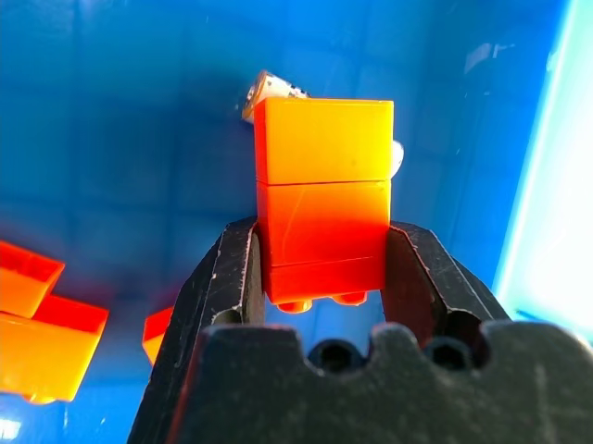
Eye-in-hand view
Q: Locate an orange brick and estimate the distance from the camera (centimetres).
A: column 323, row 208, 8.9 cm
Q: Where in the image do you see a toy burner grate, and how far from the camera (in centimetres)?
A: The camera can't see the toy burner grate from here.
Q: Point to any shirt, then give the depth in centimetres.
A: I don't see the shirt anywhere in the frame.
